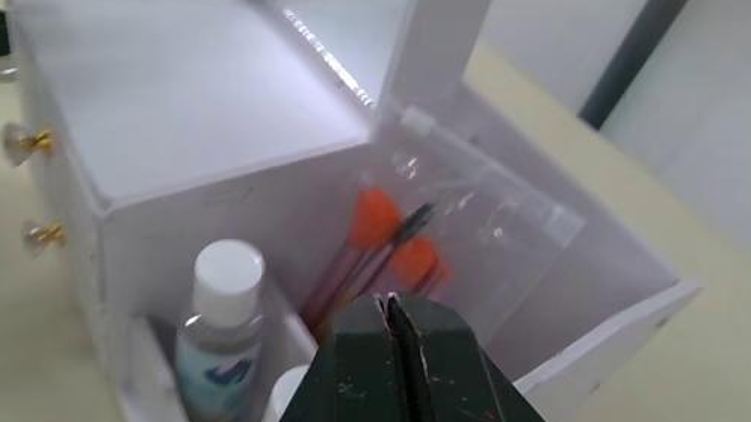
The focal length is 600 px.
Am I right that the white cap near (231,266) is wider than 1 cm? Yes or no?

Yes.

Which of the white cap near (231,266) and the small gold knob near (20,142) is at the greater distance from the camera? Answer in a sentence.

The small gold knob lies farther out.

Distance between the small gold knob near (20,142) and the white cap near (231,266) please
Round it. Tell me briefly.

roughly 13 cm

